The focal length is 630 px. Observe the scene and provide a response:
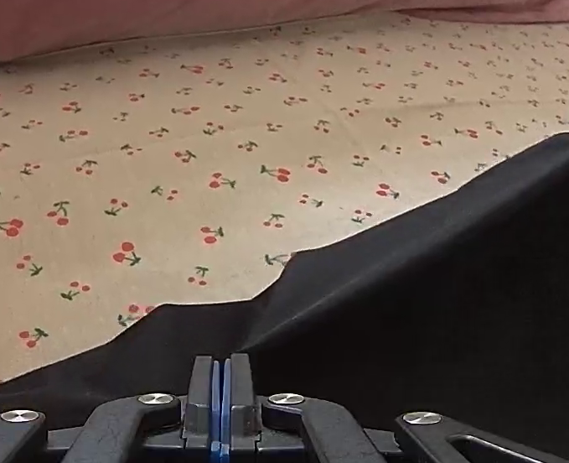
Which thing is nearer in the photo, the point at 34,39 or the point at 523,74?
the point at 34,39

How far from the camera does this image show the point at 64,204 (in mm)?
314

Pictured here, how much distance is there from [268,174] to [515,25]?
0.485 m

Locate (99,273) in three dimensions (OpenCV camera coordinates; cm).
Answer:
(-8.5, 2.0, 28.0)

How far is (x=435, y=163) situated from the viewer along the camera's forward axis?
39.5cm

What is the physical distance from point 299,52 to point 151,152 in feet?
0.657

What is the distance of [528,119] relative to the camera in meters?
0.471

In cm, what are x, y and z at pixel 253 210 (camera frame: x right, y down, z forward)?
(-1.6, -1.1, 33.1)

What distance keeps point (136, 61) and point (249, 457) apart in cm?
41.9

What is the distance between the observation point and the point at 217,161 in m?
0.363

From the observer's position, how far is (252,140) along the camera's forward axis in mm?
387

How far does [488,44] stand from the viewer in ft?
2.028

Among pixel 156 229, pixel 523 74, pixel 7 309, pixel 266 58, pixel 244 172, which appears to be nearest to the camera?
pixel 7 309

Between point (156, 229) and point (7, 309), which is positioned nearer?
point (7, 309)

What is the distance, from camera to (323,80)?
18.41 inches

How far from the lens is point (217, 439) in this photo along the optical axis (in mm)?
102

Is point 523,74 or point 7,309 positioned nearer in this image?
point 7,309

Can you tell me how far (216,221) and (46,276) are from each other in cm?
9.2

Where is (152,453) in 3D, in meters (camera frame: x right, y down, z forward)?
(-0.021, 0.036, 0.095)

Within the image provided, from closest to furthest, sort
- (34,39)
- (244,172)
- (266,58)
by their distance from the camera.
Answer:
(244,172)
(34,39)
(266,58)

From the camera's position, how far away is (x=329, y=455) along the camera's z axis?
3.33 inches

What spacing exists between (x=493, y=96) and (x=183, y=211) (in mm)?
299

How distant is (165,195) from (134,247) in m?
0.045
